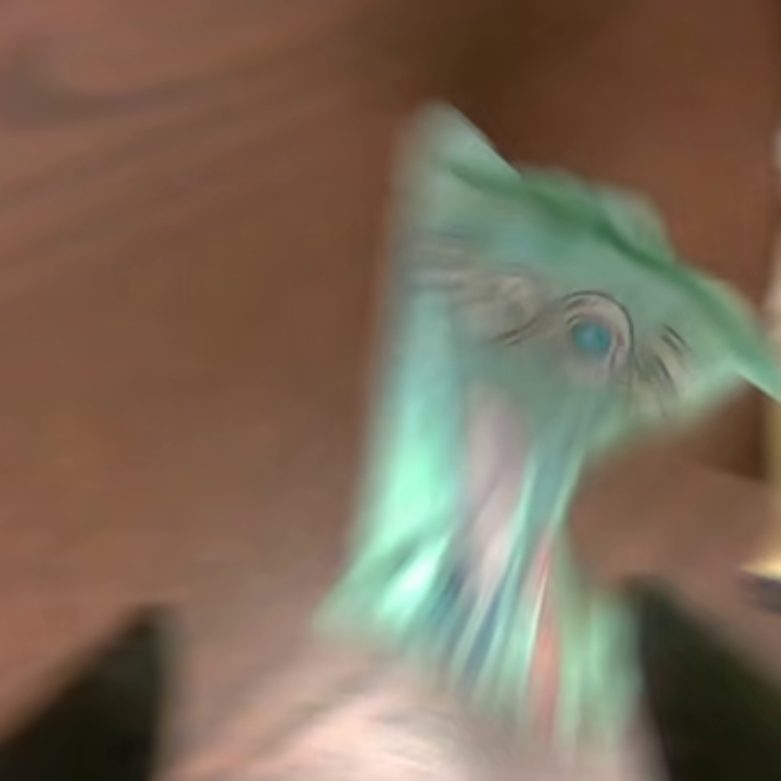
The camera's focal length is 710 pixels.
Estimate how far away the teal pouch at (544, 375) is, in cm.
24.6
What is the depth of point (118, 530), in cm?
26.8
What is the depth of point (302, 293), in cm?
25.0
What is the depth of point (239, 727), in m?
0.268
